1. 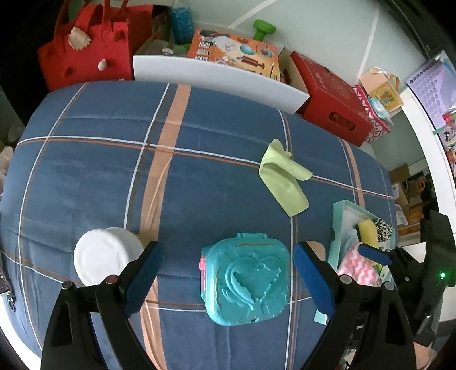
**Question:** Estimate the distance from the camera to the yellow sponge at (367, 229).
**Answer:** 26.5 cm

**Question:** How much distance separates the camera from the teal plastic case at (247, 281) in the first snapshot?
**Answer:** 13.3 cm

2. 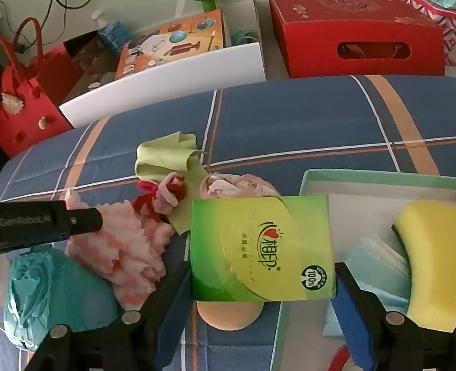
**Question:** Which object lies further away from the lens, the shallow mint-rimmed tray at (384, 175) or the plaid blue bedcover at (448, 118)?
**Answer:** the plaid blue bedcover

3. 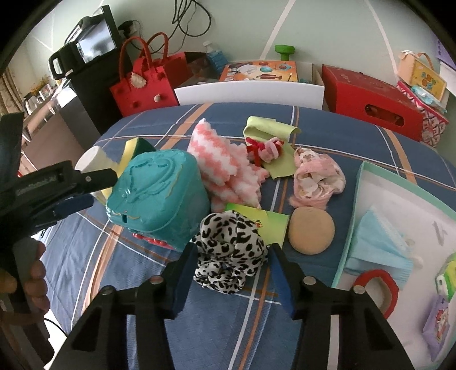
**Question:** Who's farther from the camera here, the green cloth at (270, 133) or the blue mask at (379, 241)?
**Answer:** the green cloth

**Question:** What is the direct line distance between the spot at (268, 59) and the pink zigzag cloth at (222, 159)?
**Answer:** 62.8 cm

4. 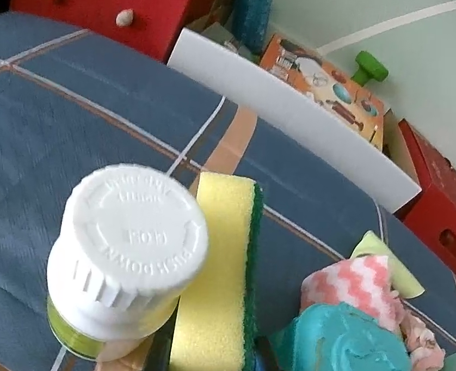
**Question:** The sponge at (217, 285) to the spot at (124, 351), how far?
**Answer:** 6.5 cm

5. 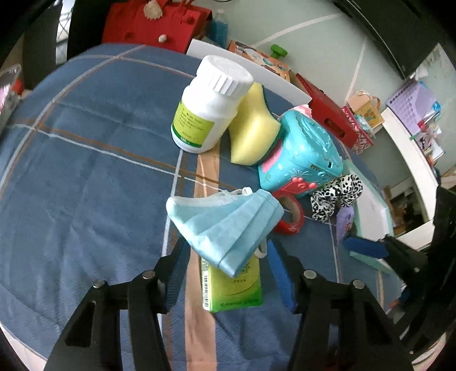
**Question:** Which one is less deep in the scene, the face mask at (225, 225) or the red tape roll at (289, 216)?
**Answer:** the face mask

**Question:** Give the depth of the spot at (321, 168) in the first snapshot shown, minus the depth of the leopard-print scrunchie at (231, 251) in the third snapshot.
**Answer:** 20.2 cm

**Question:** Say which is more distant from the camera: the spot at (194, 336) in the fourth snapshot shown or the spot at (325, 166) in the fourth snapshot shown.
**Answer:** the spot at (325, 166) in the fourth snapshot shown

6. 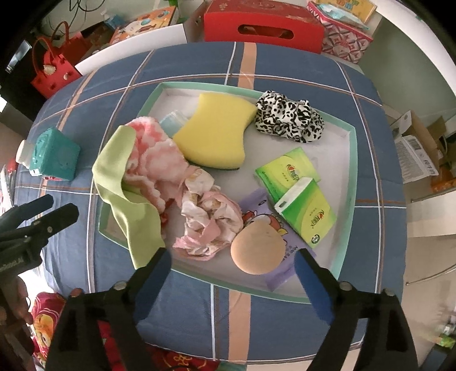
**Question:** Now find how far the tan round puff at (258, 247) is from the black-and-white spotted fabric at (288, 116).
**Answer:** 14.0 cm

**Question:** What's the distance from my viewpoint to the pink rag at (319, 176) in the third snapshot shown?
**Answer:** 16.8 cm

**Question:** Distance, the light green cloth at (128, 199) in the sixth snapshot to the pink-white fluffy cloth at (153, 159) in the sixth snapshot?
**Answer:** 4.6 cm

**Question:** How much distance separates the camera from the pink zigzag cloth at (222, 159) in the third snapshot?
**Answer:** 17.0 cm

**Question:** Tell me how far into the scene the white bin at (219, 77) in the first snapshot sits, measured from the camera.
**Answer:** 30.1 cm

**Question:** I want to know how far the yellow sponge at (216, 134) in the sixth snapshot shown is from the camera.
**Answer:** 17.1 cm

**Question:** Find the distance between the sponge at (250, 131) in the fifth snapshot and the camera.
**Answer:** 16.4 cm

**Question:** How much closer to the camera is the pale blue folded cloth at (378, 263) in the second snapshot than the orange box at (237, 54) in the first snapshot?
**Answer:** 17.4 cm

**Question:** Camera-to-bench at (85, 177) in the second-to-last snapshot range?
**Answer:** 12.1 cm

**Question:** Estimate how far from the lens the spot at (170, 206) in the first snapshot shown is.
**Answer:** 21.4 cm

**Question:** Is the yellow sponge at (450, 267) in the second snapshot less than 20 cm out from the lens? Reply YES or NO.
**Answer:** YES

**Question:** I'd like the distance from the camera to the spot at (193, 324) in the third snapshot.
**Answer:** 13.5 cm

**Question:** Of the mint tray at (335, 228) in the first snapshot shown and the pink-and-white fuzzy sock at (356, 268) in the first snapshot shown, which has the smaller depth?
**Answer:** the pink-and-white fuzzy sock

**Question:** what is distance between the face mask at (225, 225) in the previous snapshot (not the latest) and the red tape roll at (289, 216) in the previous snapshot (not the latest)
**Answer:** 12.5 cm

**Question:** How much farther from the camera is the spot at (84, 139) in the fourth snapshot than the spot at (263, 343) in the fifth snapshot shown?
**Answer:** 12.3 cm

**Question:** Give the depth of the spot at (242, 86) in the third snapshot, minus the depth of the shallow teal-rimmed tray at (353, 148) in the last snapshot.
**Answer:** 18.1 cm

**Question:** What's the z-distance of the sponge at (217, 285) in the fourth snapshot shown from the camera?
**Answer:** 12.0 cm

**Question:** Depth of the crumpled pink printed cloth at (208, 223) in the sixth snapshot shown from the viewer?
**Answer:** 15.6 cm

